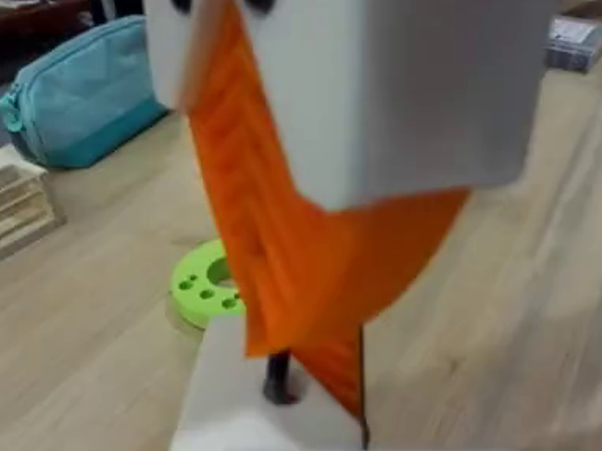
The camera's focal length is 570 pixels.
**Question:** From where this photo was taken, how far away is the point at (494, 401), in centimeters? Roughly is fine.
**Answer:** 34

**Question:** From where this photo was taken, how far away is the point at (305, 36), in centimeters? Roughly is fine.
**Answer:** 8

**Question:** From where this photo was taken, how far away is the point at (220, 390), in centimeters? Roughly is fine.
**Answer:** 13

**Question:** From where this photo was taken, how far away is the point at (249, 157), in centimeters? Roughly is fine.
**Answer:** 12

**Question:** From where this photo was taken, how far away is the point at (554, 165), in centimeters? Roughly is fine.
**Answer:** 56

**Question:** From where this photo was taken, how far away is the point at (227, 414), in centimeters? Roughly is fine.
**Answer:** 12

